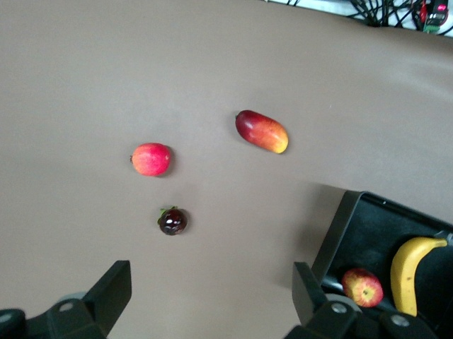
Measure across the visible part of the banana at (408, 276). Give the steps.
True size ≈ 16.1 cm
Edges: (396, 306), (426, 237)
Size in pixels = √((426 − 396)² + (306 − 237)²) = 75 px
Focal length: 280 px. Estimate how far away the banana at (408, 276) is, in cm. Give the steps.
Depth = focal length × true size ÷ size in pixels = 280 × 16.1 ÷ 75 = 60.1 cm
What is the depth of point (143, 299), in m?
0.664
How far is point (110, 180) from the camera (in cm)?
65.2
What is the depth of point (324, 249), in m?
0.583
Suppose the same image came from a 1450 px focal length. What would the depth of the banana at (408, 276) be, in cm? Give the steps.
Depth = focal length × true size ÷ size in pixels = 1450 × 16.1 ÷ 75 = 311.3 cm
